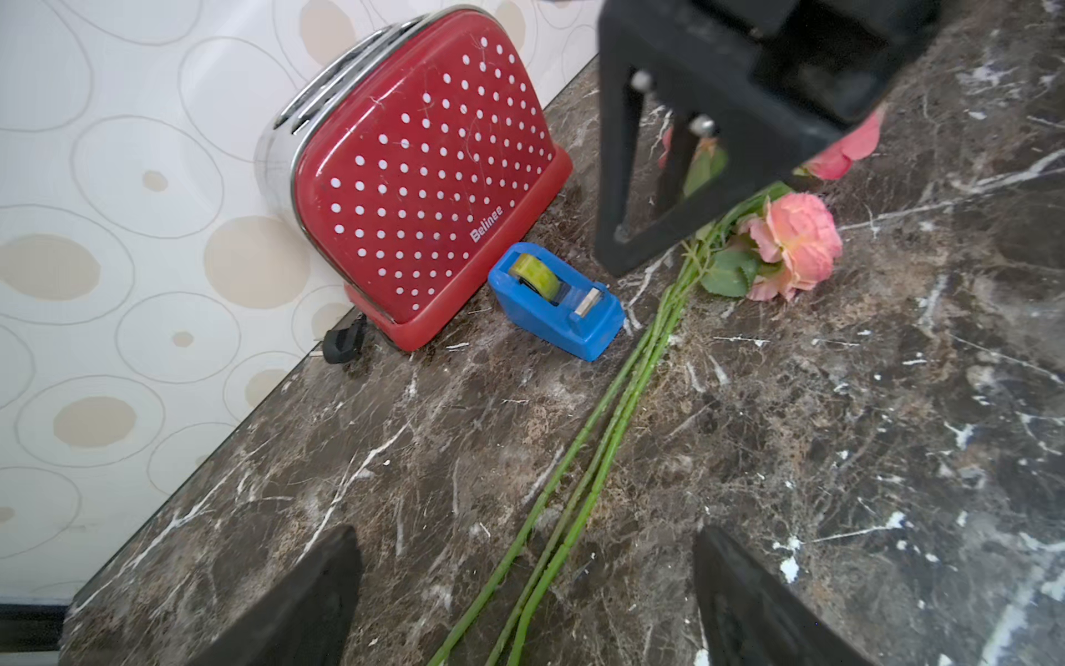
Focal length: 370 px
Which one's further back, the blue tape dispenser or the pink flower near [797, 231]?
blue tape dispenser

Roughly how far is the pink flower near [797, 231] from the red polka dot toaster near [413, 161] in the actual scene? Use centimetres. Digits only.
28.3

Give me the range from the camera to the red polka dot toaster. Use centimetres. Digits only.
30.4

